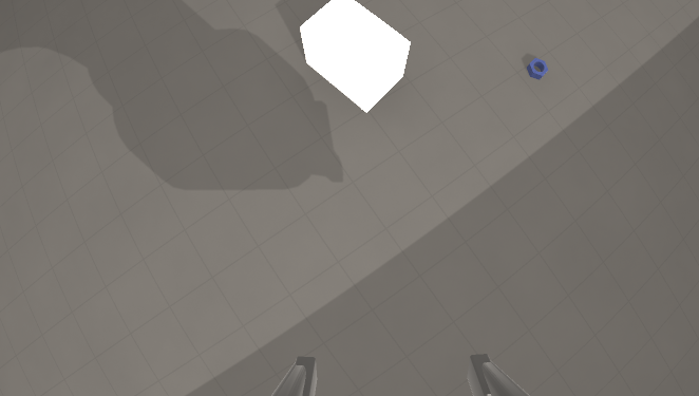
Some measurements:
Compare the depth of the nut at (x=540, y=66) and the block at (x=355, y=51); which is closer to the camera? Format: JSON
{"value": "block"}

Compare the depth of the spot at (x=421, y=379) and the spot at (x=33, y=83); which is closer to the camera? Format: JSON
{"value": "spot at (x=421, y=379)"}

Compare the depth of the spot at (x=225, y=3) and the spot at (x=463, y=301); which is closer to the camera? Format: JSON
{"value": "spot at (x=463, y=301)"}

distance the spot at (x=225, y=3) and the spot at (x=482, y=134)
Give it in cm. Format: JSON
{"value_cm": 20.9}

